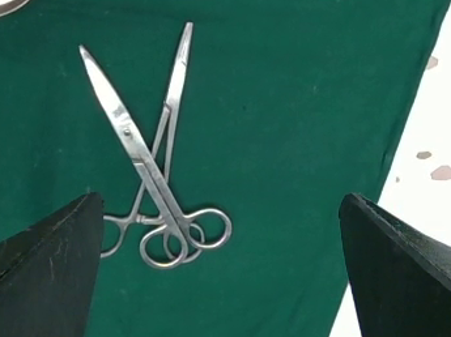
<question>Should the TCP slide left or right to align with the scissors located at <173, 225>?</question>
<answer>left</answer>
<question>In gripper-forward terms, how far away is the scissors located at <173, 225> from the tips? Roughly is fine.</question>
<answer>0.07 m</answer>
